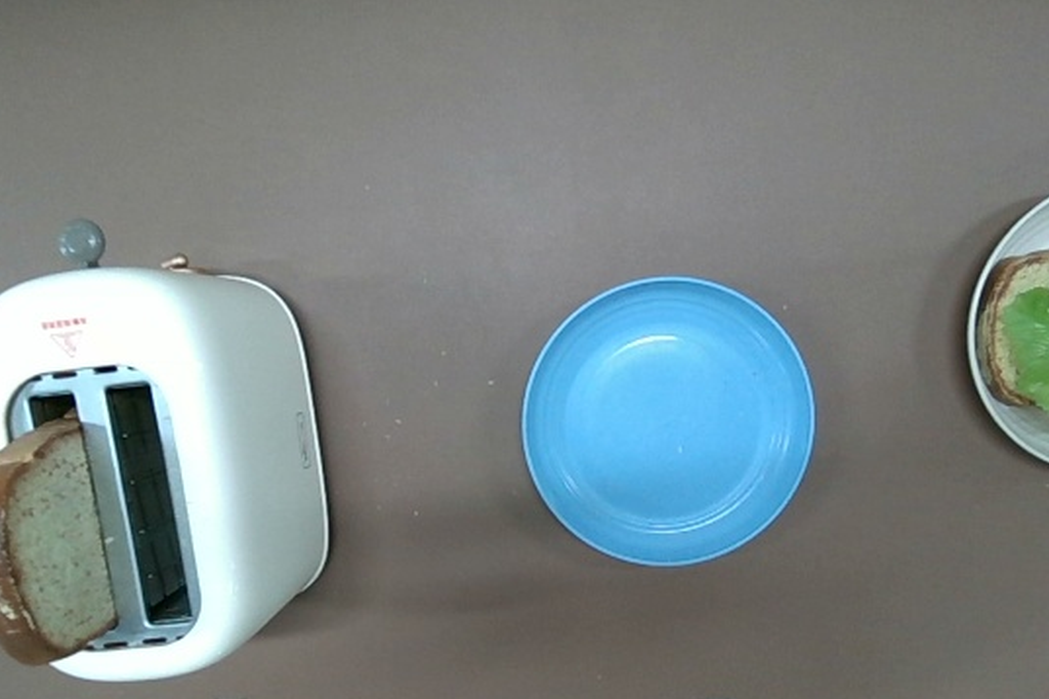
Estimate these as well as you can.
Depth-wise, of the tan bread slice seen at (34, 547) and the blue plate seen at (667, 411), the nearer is the tan bread slice.
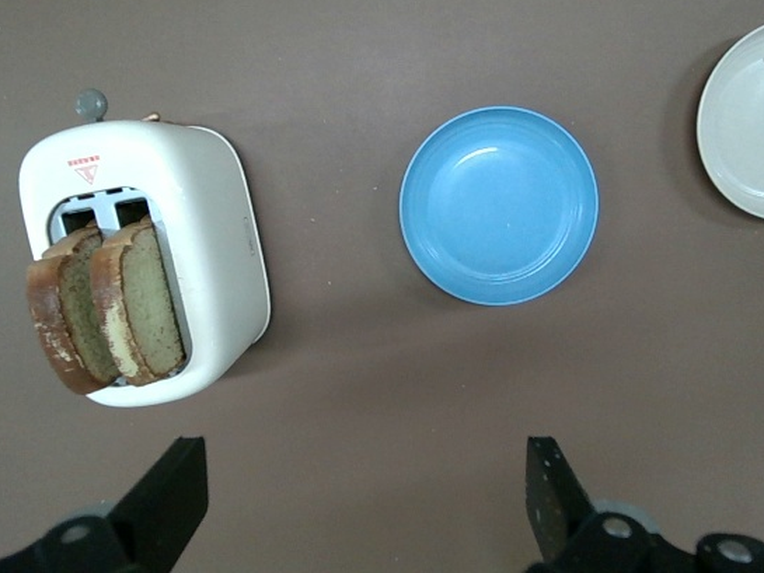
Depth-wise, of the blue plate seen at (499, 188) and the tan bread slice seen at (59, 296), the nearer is the tan bread slice.
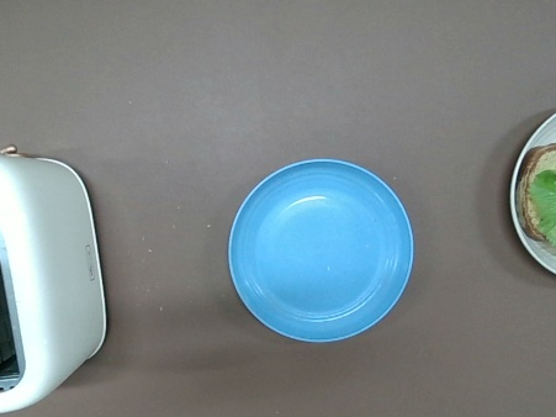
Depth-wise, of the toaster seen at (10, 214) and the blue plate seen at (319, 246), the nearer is the toaster.
